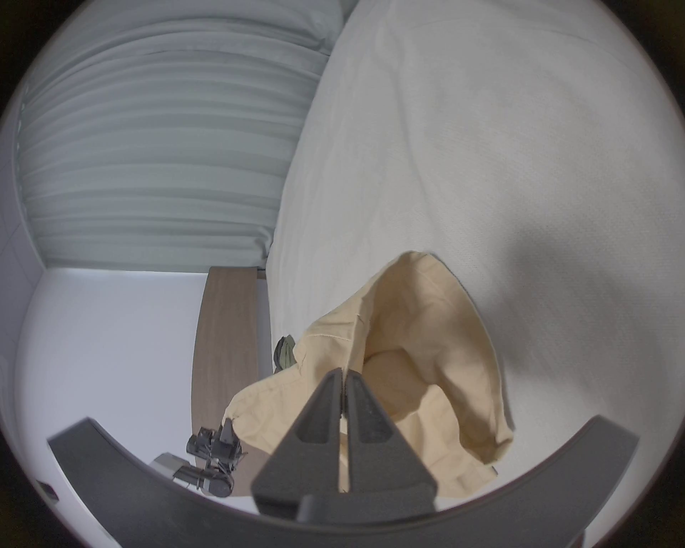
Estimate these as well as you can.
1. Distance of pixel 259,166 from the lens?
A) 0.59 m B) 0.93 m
B) 0.93 m
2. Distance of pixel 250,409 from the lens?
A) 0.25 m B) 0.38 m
A) 0.25 m
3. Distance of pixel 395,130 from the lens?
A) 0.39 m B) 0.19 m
B) 0.19 m
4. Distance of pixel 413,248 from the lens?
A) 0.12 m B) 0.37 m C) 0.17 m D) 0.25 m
C) 0.17 m
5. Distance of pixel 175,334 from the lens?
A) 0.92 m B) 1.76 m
A) 0.92 m
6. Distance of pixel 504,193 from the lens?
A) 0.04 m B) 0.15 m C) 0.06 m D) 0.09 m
D) 0.09 m
